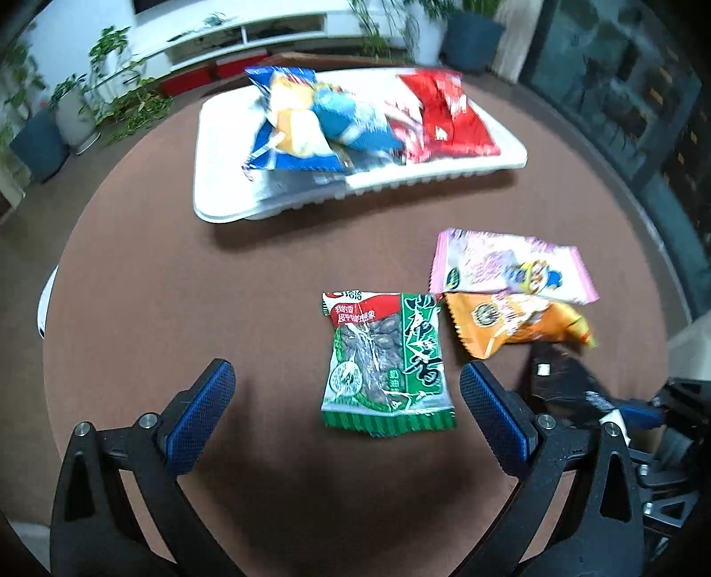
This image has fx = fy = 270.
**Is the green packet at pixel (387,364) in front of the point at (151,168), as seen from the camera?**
Yes

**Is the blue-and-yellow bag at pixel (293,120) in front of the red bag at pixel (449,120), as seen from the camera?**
Yes

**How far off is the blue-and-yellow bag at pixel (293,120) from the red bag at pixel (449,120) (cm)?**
Best guess: 16.7 centimeters.

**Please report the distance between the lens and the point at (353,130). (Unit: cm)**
17.7 centimeters.

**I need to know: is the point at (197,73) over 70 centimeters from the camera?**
Yes

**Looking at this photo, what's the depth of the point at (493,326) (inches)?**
That's 5.8 inches.

